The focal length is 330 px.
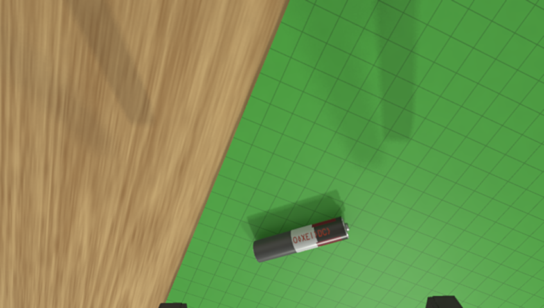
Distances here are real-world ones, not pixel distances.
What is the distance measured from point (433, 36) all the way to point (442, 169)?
5.6 cm

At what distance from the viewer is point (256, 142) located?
13.7 centimetres

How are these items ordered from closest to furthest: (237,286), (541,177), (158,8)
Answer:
(158,8), (541,177), (237,286)

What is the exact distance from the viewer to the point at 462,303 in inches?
6.89

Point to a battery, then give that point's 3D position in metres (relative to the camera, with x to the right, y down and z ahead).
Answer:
(301, 239), at (0.013, 0.039, 0.148)

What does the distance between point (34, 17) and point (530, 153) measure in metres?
0.200

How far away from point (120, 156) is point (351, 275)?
5.01 inches

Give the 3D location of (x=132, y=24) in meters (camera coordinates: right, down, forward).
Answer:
(-0.051, -0.047, 0.120)

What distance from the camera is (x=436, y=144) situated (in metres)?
0.135

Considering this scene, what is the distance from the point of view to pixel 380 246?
0.523 ft

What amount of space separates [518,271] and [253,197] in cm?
13.8

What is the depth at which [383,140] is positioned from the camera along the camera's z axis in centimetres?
13.5

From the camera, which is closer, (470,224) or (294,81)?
(294,81)

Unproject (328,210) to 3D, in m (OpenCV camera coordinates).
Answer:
(0.026, 0.026, 0.151)

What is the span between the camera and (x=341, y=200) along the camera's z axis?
149 millimetres

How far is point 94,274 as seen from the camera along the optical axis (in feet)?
0.582

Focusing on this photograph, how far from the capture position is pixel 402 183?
144mm

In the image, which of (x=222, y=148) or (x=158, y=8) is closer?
(x=158, y=8)
